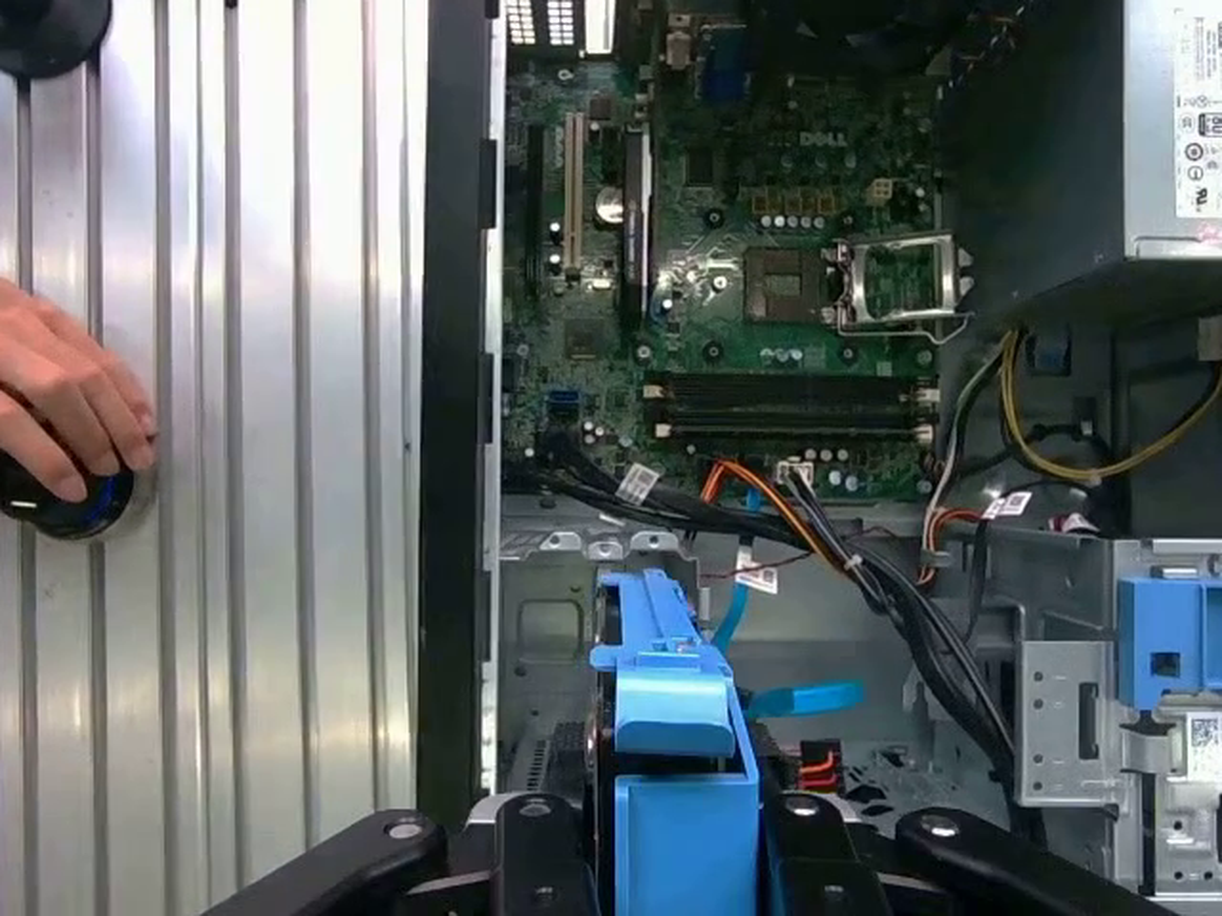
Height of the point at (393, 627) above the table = 0.000 meters
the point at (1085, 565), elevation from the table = 0.146 meters
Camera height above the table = 0.435 meters
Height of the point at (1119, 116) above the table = 0.155 meters
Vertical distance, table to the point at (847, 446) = 0.023 meters
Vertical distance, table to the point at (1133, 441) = 0.023 meters
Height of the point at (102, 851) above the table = 0.000 meters
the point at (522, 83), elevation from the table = 0.018 meters
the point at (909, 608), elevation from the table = 0.090 meters
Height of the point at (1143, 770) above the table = 0.166 meters
